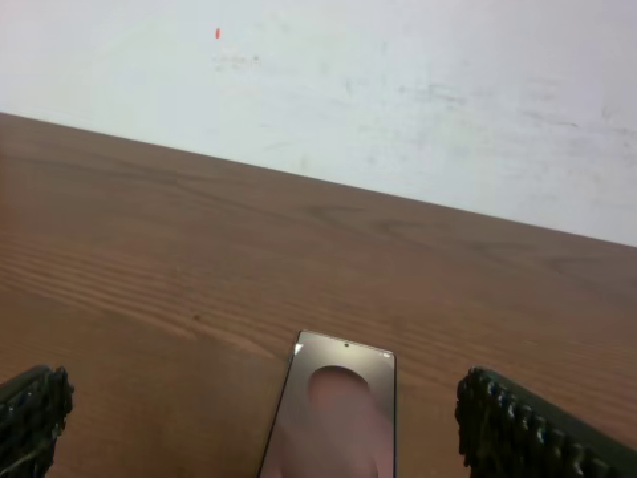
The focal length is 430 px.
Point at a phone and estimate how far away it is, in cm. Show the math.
Pixel: (333, 430)
Edges: (278, 404), (396, 407)
Size in pixels = √((396 - 278)² + (407 - 404)²) = 118 px
True size ≈ 8.4 cm
Depth = focal length · true size / size in pixels = 430 · 8.4 / 118 = 30.6 cm
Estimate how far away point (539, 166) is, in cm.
56.2
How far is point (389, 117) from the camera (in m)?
0.565
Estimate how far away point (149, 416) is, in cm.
27.0
